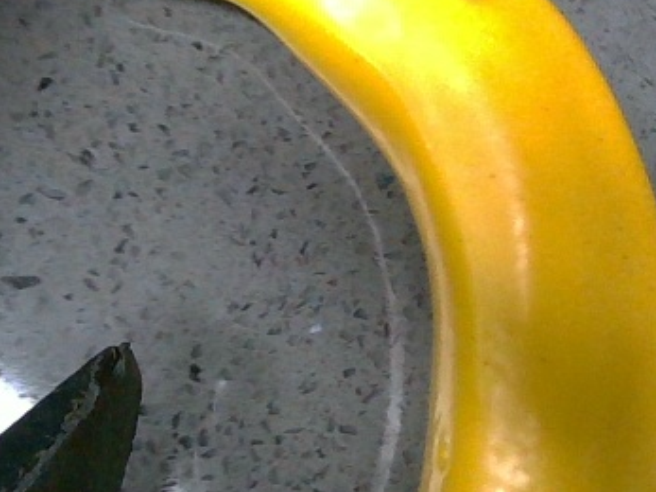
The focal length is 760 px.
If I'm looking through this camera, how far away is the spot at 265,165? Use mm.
147

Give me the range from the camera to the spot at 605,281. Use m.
0.109

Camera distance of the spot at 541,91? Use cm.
11.4

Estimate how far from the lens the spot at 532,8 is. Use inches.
4.7

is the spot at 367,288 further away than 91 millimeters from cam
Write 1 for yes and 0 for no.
1

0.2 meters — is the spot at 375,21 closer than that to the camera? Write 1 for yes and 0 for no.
1

